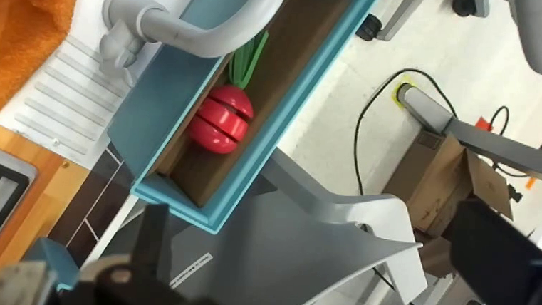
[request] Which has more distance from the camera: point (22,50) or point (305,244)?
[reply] Point (305,244).
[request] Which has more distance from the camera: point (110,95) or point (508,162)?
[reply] Point (508,162).
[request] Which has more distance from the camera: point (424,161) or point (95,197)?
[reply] Point (424,161).
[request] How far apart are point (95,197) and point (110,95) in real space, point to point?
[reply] 11 cm.
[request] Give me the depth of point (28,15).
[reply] 44 cm.
